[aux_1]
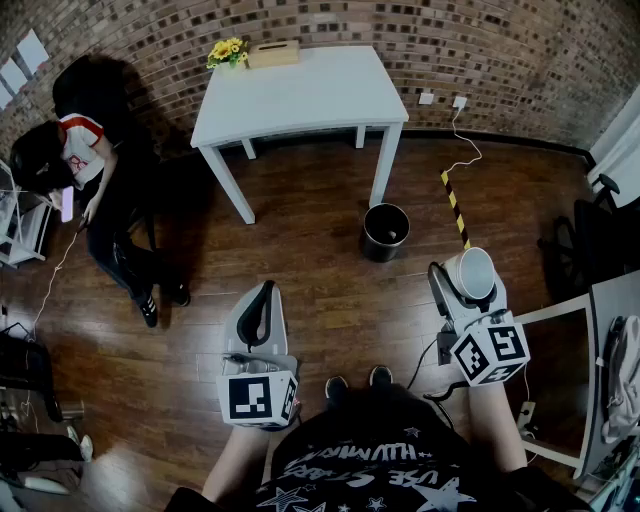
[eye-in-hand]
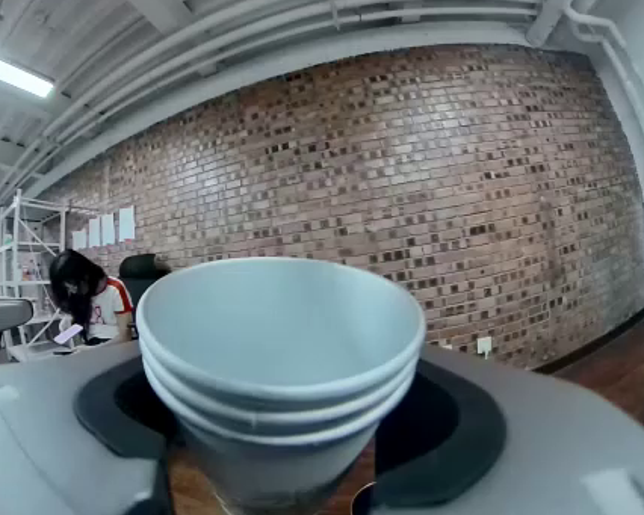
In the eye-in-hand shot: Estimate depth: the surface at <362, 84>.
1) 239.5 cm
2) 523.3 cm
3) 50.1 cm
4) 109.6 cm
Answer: 4
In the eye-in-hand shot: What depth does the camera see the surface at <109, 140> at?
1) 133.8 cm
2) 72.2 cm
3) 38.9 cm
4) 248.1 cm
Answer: 1
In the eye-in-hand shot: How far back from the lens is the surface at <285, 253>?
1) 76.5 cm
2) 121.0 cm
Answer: 2
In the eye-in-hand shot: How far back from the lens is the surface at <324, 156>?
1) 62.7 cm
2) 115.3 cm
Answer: 2
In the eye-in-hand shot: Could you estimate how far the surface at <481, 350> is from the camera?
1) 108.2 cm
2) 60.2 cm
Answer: 1
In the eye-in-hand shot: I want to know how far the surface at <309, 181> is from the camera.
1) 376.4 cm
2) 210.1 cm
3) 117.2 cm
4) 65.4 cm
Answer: 3
